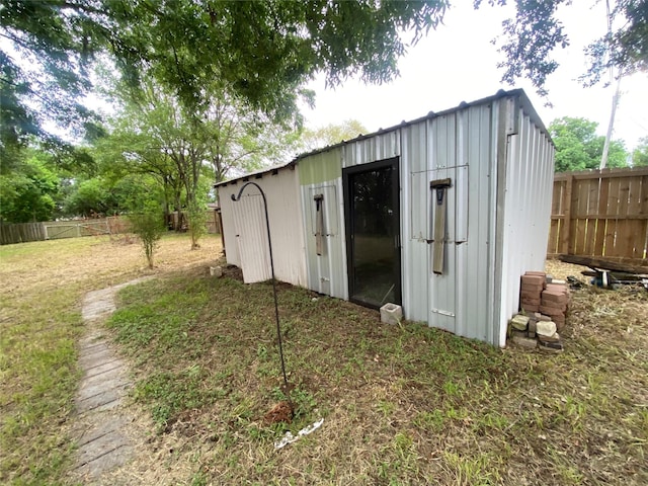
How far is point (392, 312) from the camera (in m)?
2.934
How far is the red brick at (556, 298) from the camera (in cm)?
239.5
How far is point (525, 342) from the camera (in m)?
2.312
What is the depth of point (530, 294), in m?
2.507
